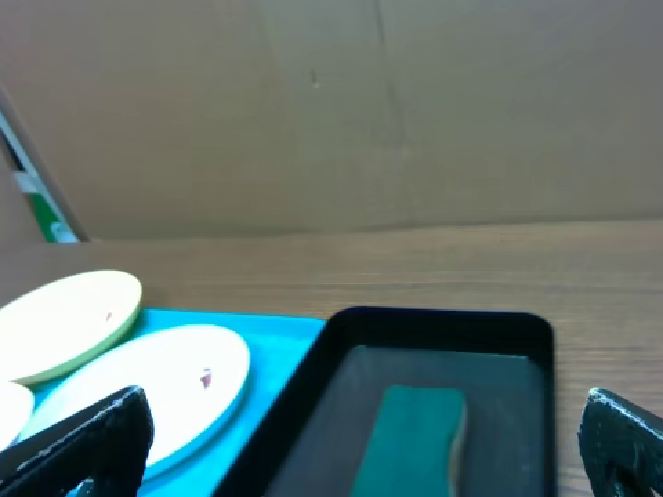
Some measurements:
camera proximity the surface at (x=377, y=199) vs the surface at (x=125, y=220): The surface at (x=377, y=199).
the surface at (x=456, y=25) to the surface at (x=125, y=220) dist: 708 mm.
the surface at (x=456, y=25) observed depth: 502 mm.
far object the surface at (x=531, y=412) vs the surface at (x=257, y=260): The surface at (x=257, y=260).
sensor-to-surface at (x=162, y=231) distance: 876 mm.
